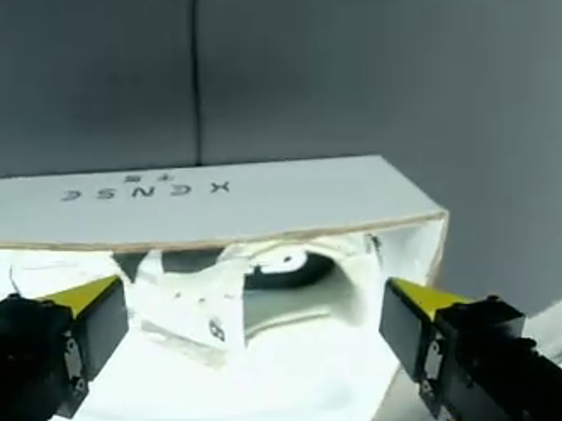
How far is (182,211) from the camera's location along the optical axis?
21.2cm

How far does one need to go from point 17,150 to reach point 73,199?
0.083 meters

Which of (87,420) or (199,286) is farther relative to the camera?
(87,420)

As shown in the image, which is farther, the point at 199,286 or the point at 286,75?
the point at 286,75

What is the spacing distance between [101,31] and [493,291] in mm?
543

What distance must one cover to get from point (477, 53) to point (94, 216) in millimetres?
336

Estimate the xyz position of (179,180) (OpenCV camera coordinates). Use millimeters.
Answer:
(-72, -20, 248)

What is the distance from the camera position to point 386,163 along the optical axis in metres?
0.280

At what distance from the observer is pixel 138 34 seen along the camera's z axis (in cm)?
21.5

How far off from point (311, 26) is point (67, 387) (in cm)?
25.4

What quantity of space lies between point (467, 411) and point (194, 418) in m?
0.391

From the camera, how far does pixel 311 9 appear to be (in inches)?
8.99

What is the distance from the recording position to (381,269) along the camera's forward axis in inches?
8.92

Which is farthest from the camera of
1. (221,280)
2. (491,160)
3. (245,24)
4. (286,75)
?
(491,160)

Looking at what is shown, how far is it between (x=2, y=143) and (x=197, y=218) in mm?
190

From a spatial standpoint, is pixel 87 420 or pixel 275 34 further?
pixel 87 420

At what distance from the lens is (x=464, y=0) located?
0.796 feet

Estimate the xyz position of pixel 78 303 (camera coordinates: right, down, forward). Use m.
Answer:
(-0.054, 0.027, 0.085)

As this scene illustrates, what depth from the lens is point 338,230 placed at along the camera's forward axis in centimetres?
20.1

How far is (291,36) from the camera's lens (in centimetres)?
23.6

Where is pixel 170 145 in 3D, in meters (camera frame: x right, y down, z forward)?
(-0.083, -0.048, 0.259)

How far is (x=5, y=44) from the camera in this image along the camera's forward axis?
19.3 centimetres

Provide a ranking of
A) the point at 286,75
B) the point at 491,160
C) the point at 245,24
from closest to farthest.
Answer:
the point at 245,24 → the point at 286,75 → the point at 491,160
